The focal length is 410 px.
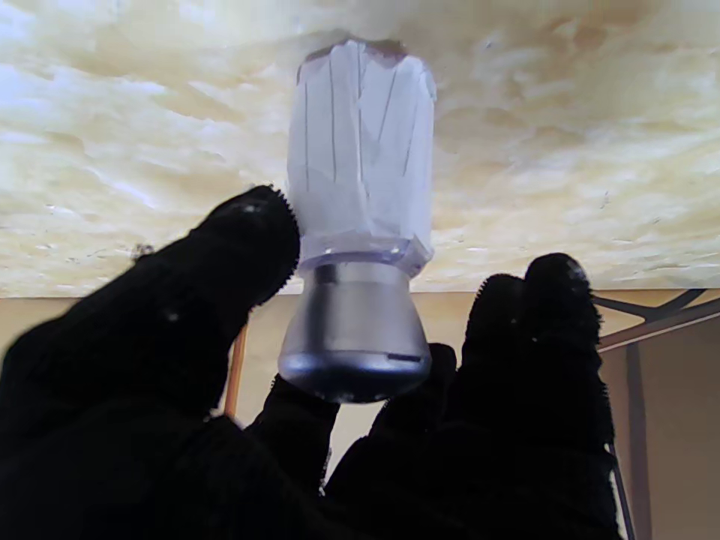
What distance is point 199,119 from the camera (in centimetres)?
14.3

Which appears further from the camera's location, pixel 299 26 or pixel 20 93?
pixel 20 93

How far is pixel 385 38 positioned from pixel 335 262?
6.4 centimetres

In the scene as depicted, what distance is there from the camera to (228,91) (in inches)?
5.14

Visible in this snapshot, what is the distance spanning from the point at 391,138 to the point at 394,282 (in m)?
0.035

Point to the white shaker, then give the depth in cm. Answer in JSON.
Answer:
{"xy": [358, 203], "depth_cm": 9.5}

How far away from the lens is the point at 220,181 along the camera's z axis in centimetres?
18.3

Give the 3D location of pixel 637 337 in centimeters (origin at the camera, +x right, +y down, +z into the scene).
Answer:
(22.9, 5.6, 34.6)

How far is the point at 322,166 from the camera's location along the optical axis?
0.100m

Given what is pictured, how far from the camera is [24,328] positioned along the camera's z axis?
16.24 inches

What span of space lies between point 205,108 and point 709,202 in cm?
22.6

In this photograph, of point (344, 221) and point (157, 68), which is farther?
point (157, 68)

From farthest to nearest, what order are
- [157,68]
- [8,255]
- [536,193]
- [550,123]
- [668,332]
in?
1. [668,332]
2. [8,255]
3. [536,193]
4. [550,123]
5. [157,68]

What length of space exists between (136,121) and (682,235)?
278 mm

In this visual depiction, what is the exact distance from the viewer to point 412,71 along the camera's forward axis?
108 millimetres

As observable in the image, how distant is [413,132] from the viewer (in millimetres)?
103

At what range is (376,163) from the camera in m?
0.098

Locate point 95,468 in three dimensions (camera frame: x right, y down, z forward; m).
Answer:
(-0.032, 0.024, 0.047)
